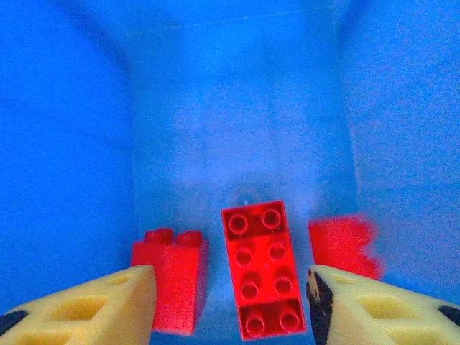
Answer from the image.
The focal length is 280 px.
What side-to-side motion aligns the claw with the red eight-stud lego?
1.6 centimeters to the right
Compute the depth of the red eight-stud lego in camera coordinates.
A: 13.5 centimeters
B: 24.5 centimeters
A
